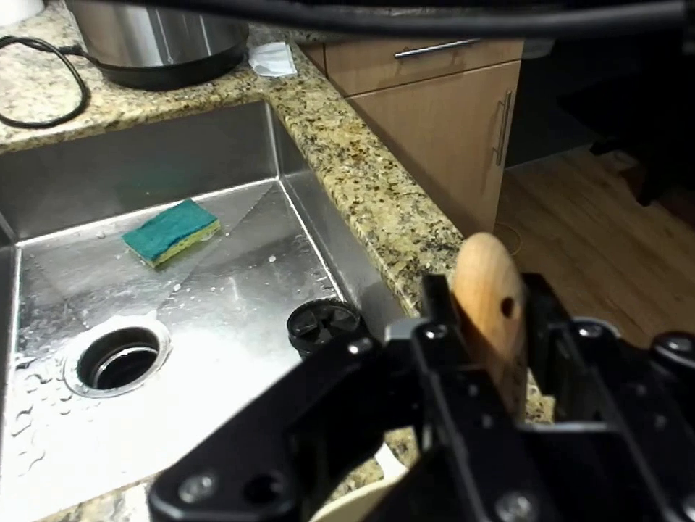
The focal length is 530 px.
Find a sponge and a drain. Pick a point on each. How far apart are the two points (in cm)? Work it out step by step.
Sponge: at (182, 225), depth ≈ 74.7 cm
Drain: at (118, 354), depth ≈ 64.4 cm
Gap in the image plane ≈ 16.7 cm
Depth gap = 74.7 - 64.4 = 10.3 cm
Total distance = sqrt(gap in the image plane^2 + depth gap^2) = sqrt(16.7^2 + 10.3^2) = 19.6 cm
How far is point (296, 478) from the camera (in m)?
0.085
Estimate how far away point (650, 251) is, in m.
1.758
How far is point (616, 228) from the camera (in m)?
1.850
